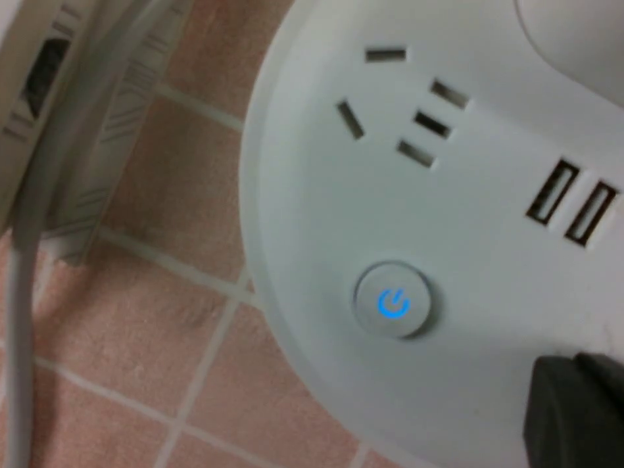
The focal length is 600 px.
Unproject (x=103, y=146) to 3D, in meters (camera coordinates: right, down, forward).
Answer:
(-0.050, -0.021, 0.148)

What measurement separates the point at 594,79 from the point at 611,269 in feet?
0.121

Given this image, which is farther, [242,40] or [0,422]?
[0,422]

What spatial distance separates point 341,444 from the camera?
15.7 cm

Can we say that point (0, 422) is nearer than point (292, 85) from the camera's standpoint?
No

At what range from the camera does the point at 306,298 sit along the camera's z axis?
12.1cm

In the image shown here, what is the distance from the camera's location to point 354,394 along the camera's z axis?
12.4cm

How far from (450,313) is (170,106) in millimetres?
84

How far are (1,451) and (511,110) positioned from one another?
15.8cm

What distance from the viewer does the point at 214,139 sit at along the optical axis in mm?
149

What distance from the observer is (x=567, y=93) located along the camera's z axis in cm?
10.9

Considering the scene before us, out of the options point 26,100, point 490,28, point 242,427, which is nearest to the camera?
point 490,28

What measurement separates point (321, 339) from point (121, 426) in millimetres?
73

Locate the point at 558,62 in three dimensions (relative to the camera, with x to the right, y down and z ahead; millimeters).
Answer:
(44, -31, 105)

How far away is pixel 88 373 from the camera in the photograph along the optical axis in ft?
0.529

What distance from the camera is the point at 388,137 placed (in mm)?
114

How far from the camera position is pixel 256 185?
0.121 meters

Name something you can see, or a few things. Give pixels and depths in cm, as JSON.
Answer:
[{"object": "round button", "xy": [392, 300], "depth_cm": 11.7}]
